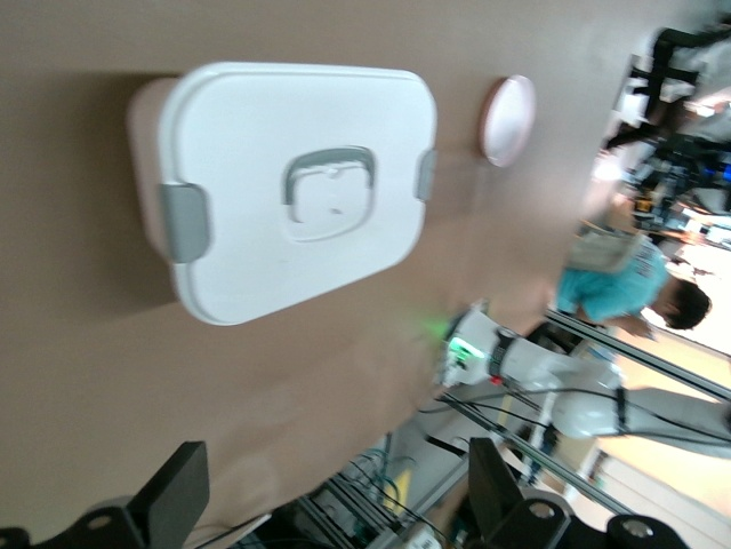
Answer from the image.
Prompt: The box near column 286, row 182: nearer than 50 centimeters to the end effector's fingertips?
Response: Yes.

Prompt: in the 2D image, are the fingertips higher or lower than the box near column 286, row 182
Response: Lower.

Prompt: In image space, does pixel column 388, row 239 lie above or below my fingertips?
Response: Above.

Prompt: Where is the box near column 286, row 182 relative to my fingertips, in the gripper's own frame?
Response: 6.7 centimeters left, 13.0 centimeters up, 25.8 centimeters forward.

